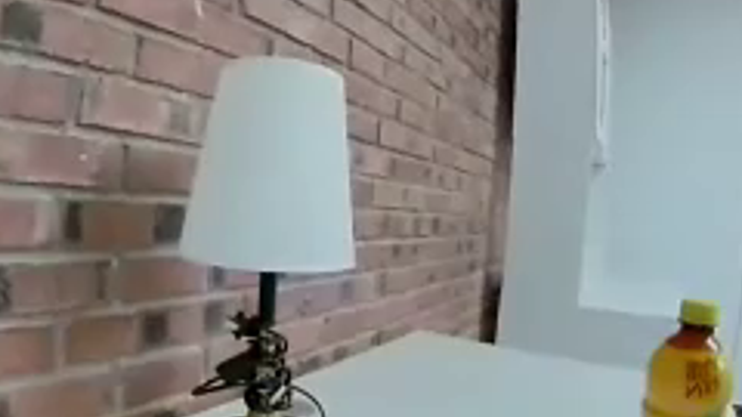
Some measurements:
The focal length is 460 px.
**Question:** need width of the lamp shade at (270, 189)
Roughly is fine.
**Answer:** 12 centimeters

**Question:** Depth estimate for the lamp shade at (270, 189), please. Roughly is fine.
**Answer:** 36 centimeters

